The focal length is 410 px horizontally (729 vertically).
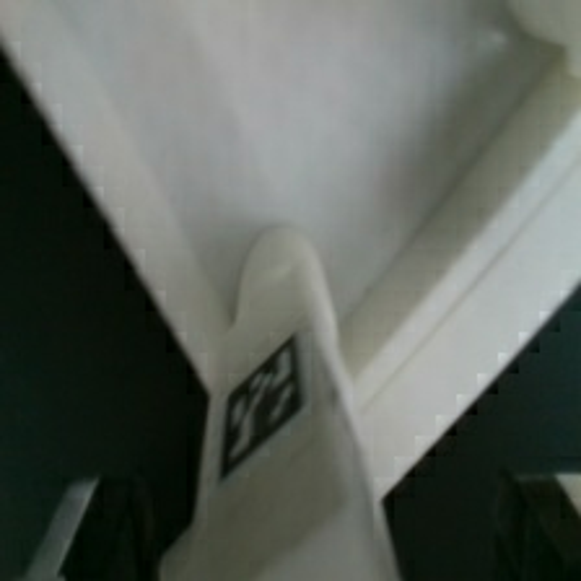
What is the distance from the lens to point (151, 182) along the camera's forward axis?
141 millimetres

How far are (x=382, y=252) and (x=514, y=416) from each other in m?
0.075

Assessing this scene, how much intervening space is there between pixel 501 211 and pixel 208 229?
0.096 metres

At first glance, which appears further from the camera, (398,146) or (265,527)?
(398,146)

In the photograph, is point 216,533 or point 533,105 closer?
point 216,533

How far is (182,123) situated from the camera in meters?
0.139

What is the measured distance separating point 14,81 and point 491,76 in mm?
161

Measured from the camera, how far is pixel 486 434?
175mm

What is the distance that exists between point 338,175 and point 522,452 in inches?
4.30

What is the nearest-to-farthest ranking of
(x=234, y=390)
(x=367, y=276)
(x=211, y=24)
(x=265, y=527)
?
(x=265, y=527) → (x=234, y=390) → (x=211, y=24) → (x=367, y=276)

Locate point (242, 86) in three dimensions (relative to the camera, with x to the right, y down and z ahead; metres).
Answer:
(-0.018, -0.038, 0.138)

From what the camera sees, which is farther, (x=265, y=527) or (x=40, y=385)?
(x=40, y=385)

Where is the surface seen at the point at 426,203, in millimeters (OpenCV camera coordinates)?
(48, -17, 149)

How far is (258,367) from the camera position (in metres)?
0.099

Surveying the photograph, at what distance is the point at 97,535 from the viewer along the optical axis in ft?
0.232

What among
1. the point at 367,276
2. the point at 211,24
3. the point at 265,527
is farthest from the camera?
the point at 367,276

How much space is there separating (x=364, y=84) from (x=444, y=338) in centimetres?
5.5

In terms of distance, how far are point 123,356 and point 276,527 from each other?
11.4cm

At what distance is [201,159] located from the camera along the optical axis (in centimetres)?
14.2

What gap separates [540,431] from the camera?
6.95 inches

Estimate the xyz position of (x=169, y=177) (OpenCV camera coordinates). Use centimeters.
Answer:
(-4.3, -2.1, 14.2)

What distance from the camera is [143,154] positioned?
0.460ft

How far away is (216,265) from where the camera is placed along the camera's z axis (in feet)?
0.492
